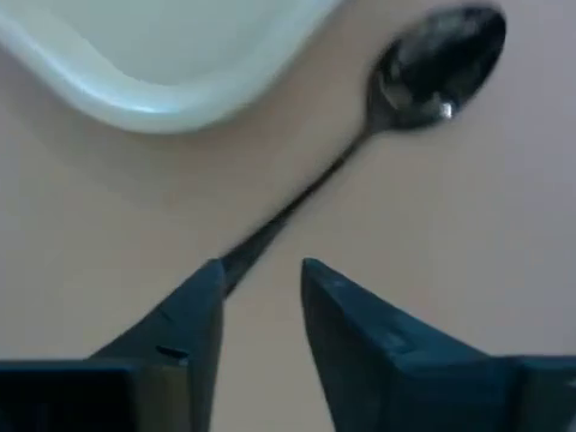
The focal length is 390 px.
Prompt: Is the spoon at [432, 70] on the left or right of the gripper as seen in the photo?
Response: Right, I think.

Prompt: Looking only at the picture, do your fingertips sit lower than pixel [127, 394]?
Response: No.

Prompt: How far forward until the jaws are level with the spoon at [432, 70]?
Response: About 0.072 metres, forward only.

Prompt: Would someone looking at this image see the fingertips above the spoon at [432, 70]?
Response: No.

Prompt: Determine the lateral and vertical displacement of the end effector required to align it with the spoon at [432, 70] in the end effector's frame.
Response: Move the gripper 0.070 metres to the right and 0.055 metres up.

